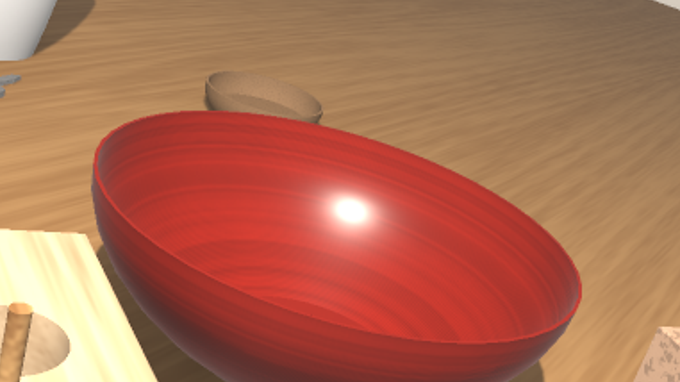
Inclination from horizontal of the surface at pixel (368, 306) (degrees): 34
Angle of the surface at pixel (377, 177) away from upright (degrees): 18
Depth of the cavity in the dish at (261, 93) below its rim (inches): 0.5
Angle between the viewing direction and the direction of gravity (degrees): 70
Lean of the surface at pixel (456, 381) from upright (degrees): 21
